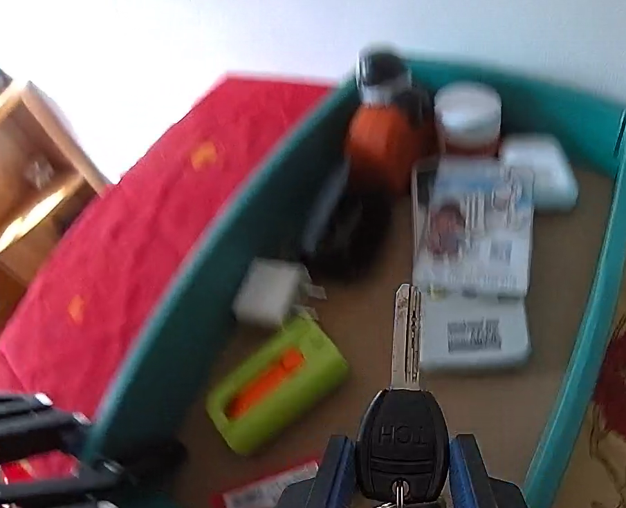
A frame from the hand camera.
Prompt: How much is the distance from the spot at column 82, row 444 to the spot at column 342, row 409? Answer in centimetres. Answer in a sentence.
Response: As the crow flies, the spot at column 82, row 444 to the spot at column 342, row 409 is 14.3 centimeters.

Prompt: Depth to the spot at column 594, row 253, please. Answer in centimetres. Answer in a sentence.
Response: The depth of the spot at column 594, row 253 is 20.5 centimeters.

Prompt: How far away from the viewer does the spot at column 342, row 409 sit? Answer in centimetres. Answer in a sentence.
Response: The camera depth at the spot at column 342, row 409 is 20.7 centimeters.

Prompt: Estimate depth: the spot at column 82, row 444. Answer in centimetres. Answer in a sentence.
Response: Measured from the camera, the spot at column 82, row 444 is 18.6 centimeters away.

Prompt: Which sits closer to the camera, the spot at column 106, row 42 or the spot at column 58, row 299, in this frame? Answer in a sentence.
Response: Looking at the spot at column 106, row 42 and the spot at column 58, row 299, the camera sits closer to the spot at column 58, row 299.

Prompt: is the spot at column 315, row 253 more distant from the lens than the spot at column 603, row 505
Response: yes

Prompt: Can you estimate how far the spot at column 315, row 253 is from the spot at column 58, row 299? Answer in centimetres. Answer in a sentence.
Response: Measured in 3D, the distance from the spot at column 58, row 299 to the spot at column 315, row 253 is 26.8 centimeters.

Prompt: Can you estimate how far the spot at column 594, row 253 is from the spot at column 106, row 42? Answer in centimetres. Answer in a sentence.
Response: The spot at column 106, row 42 and the spot at column 594, row 253 are 67.3 centimeters apart.

